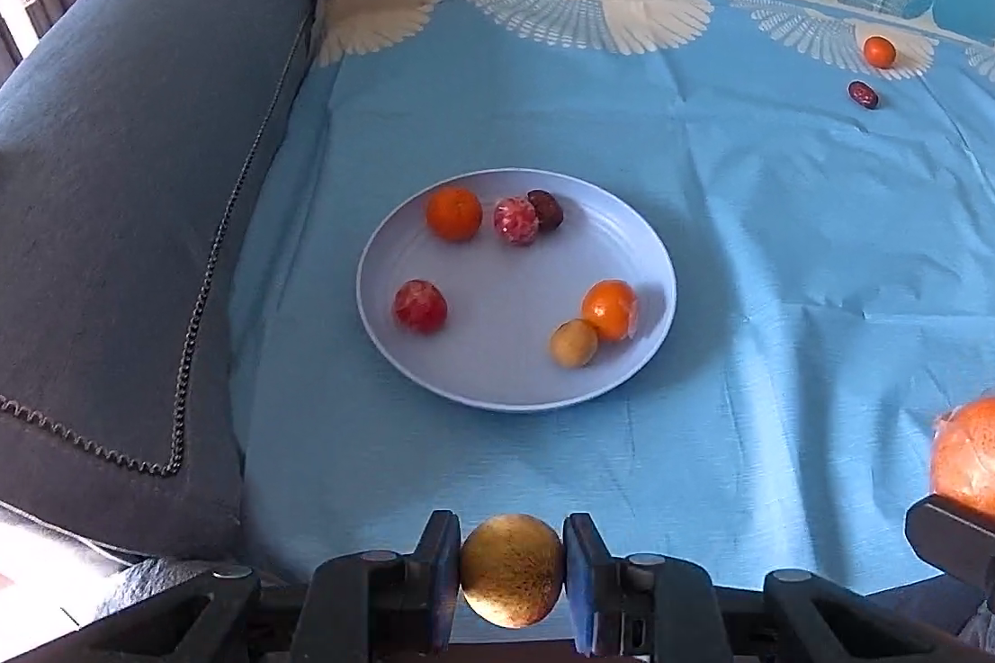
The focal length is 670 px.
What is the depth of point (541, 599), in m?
0.132
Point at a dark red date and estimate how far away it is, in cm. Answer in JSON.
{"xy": [864, 95], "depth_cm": 55.9}
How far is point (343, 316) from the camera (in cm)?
40.8
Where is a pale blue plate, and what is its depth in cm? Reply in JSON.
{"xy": [507, 375], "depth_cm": 39.5}
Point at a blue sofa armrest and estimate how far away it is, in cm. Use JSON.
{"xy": [111, 267], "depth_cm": 29.0}
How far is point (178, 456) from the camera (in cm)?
29.9
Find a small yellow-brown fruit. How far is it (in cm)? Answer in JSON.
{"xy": [511, 583], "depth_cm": 13.2}
